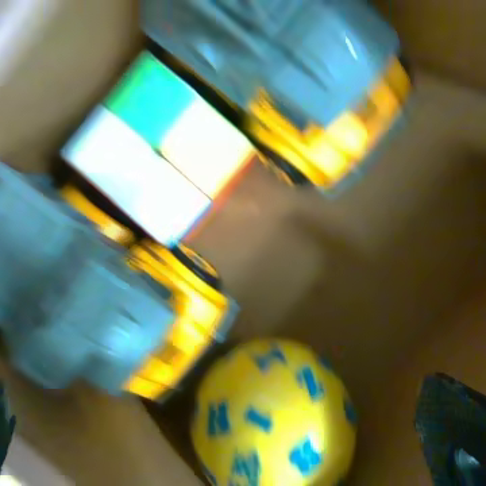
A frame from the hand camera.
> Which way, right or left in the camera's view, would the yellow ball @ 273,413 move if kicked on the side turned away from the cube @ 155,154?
left
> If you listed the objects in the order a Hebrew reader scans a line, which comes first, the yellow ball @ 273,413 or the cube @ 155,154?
the yellow ball
